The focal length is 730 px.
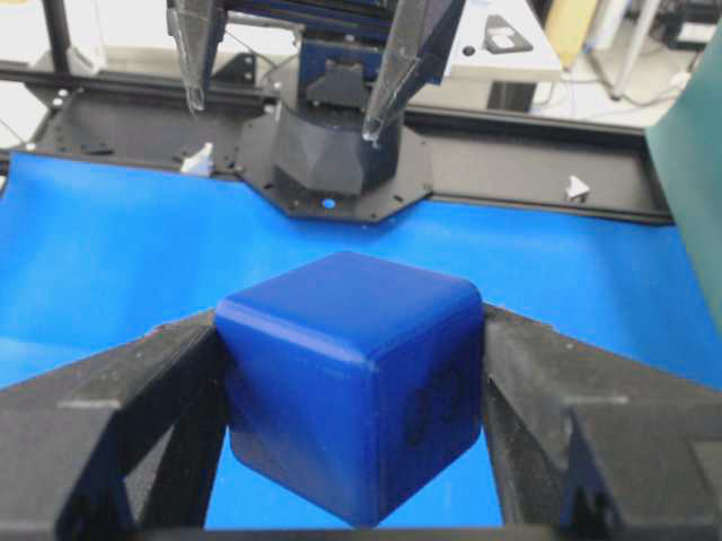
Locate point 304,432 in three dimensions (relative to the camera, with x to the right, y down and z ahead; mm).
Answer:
(-10, 28, 133)

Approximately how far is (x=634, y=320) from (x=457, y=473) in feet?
0.790

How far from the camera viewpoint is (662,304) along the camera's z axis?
2.213 ft

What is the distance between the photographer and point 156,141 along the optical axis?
30.08 inches

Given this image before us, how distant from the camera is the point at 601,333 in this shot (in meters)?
0.642

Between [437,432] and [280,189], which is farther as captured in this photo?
[280,189]

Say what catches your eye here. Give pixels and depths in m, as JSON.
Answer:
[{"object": "blue block", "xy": [355, 395], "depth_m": 0.120}]

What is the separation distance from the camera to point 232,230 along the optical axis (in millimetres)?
672

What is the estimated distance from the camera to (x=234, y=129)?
2.598 feet

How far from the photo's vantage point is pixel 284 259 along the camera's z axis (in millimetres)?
656

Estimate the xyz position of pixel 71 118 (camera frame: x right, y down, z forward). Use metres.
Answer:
(-0.301, -0.170, 0.773)

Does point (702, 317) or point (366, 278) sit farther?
point (702, 317)

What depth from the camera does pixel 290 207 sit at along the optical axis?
68.5 cm

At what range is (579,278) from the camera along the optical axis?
68.5 cm

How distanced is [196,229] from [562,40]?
1666 millimetres

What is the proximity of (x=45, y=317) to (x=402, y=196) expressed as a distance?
1.101ft

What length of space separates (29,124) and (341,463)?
761mm

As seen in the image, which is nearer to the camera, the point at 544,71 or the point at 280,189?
the point at 280,189
